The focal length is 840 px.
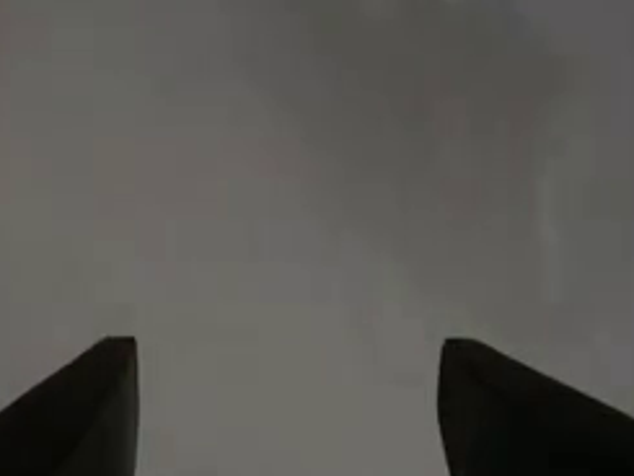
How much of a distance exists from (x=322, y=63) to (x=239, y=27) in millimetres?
34

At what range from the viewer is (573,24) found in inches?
12.26

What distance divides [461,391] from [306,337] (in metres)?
0.158

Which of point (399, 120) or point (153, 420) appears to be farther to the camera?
point (399, 120)

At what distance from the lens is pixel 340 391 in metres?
0.250

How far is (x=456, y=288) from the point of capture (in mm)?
262

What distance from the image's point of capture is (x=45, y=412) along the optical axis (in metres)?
0.079

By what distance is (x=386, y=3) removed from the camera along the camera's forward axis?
313 millimetres

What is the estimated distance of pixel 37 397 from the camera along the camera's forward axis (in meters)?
0.083

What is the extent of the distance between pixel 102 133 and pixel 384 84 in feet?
0.326

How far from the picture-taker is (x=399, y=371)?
252 mm

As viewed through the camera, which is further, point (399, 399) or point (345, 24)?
point (345, 24)

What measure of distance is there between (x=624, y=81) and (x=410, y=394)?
0.445 feet

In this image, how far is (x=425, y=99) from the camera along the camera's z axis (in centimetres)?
29.4

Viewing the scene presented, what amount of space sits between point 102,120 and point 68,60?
30 millimetres

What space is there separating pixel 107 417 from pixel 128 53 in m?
0.237

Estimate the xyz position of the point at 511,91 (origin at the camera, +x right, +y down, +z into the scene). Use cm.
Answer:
(6.5, -5.0, 29.6)

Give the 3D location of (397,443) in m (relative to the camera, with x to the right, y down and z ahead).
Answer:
(0.022, 0.059, 0.243)

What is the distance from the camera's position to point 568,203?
0.904 ft

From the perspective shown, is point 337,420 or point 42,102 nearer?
point 337,420

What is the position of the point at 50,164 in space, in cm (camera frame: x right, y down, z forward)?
(-9.1, -2.5, 27.6)
